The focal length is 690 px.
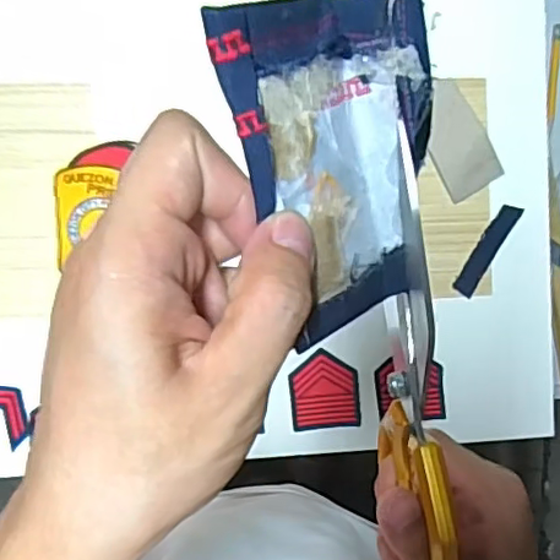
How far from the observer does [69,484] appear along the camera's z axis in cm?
19.0

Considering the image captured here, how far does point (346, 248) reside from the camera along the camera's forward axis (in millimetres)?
234

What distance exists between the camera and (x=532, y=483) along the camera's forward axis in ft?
4.427

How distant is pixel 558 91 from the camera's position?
0.660 m

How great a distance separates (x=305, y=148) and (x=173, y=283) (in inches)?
2.32

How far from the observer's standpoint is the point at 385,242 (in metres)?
0.250

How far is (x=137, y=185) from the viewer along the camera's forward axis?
0.194 metres

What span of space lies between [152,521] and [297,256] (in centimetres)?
8.6

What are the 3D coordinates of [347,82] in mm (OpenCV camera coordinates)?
(23, -62, 240)

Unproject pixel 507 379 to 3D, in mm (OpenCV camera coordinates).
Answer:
(219, 96, 641)

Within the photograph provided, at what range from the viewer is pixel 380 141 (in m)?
0.243

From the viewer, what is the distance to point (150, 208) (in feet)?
0.632

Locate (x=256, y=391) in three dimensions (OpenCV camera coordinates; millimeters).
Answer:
(-6, 32, 192)

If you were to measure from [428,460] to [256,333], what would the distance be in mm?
109

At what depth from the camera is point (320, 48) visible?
223mm

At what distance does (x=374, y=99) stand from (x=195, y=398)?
0.117 metres

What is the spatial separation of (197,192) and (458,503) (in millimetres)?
179

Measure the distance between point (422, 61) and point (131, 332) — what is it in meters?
0.131
